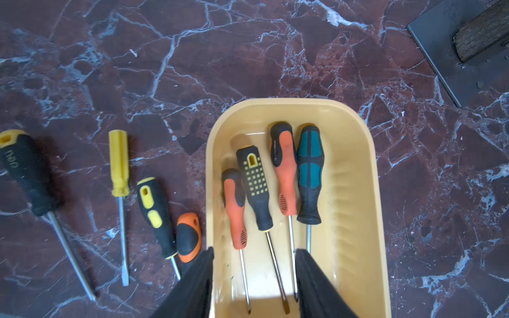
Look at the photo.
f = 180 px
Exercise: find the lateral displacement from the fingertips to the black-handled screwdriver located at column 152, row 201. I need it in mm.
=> Left 105 millimetres
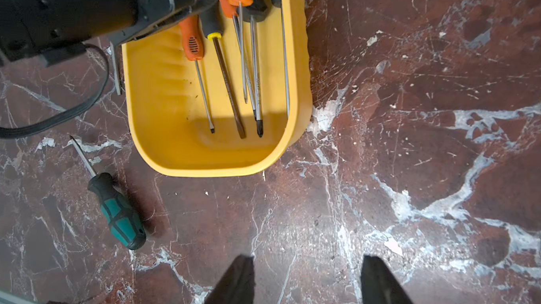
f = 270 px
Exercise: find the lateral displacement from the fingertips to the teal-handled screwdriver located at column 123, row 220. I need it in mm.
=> Left 211 millimetres
